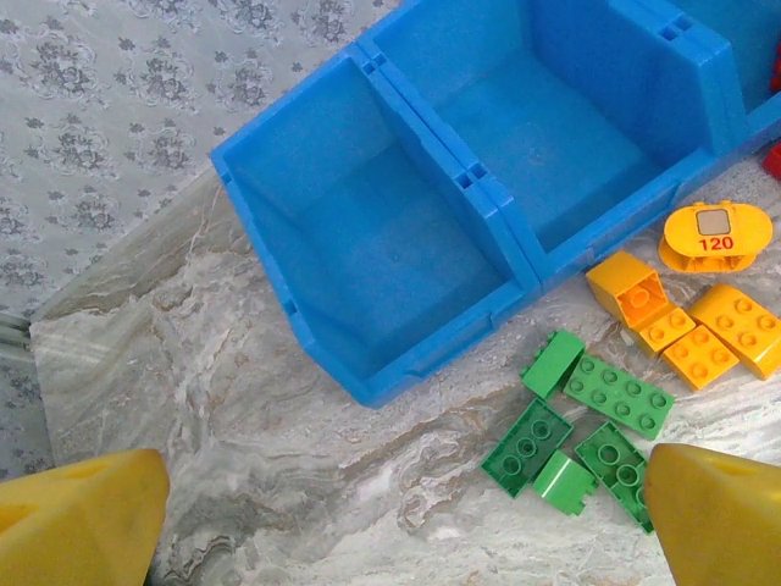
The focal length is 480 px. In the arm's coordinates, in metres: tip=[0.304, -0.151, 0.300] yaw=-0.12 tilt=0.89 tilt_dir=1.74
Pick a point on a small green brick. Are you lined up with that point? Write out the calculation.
Small green brick: pixel (563, 482)
Going straight down, the gripper lands at: (531, 488)
Error right in the picture ≈ 0.020 m
Error up in the picture ≈ 0.003 m
Picture right, in the arm's axes = (cos(yaw), sin(yaw)) = (cos(-0.12), sin(-0.12)) = (0.993, -0.120)
Picture up, in the arm's axes = (-sin(yaw), cos(yaw)) = (0.120, 0.993)
Move = error right × picture right + error up × picture up = 0.020 × (0.993, -0.120) + 0.003 × (0.120, 0.993) = (0.020, 0.001) m
Target = tip + move = (0.304, -0.151) + (0.020, 0.001) = (0.324, -0.150) m
Distance to move = √(0.020² + 0.001²) = 0.02002 m
Lined up (within 0.02 m)? 0.02002 ≥ 0.02, so no
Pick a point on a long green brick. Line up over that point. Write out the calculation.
Long green brick: pixel (554, 360)
Going straight down, the gripper lands at: (531, 488)
Error right in the picture ≈ 0.024 m
Error up in the picture ≈ 0.083 m
Picture right, in the arm's axes = (cos(yaw), sin(yaw)) = (cos(-0.12), sin(-0.12)) = (0.993, -0.120)
Picture up, in the arm's axes = (-sin(yaw), cos(yaw)) = (0.120, 0.993)
Move = error right × picture right + error up × picture up = 0.024 × (0.993, -0.120) + 0.083 × (0.120, 0.993) = (0.034, 0.080) m
Target = tip + move = (0.304, -0.151) + (0.034, 0.080) = (0.338, -0.071) m
Distance to move = √(0.034² + 0.080²) = 0.087 m
Already lined up (within 0.02 m)? 0.087 ≥ 0.02, so no
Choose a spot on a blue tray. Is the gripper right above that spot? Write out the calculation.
Blue tray: pixel (579, 92)
Going straight down, the gripper lands at: (531, 488)
Error right in the picture ≈ 0.073 m
Error up in the picture ≈ 0.327 m
Picture right, in the arm's axes = (cos(yaw), sin(yaw)) = (cos(-0.12), sin(-0.12)) = (0.993, -0.120)
Picture up, in the arm's axes = (-sin(yaw), cos(yaw)) = (0.120, 0.993)
Move = error right × picture right + error up × picture up = 0.073 × (0.993, -0.120) + 0.327 × (0.120, 0.993) = (0.112, 0.316) m
Target = tip + move = (0.304, -0.151) + (0.112, 0.316) = (0.416, 0.165) m
Distance to move = √(0.112² + 0.316²) = 0.335 m
Lined up (within 0.02 m)? 0.335 ≥ 0.02, so no
